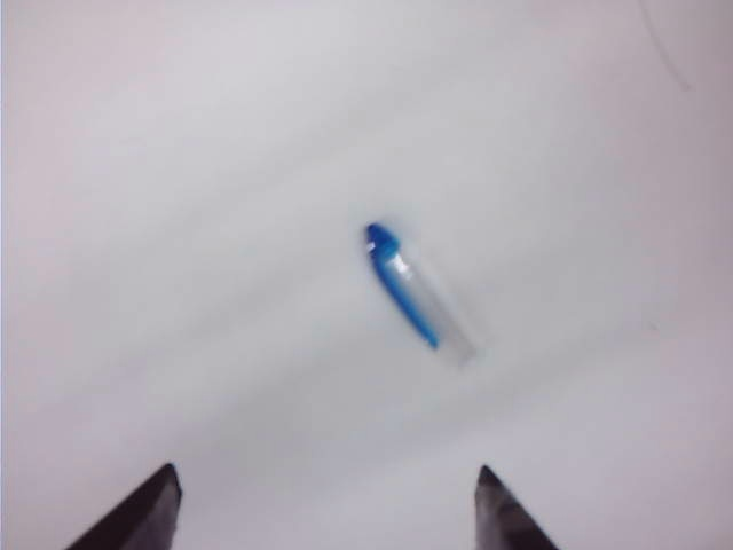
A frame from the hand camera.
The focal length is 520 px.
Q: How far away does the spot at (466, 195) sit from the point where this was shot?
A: 178 mm.
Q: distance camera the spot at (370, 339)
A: 194 mm.
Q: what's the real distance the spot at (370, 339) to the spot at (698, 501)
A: 148 mm.
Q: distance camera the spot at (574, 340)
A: 192 mm.
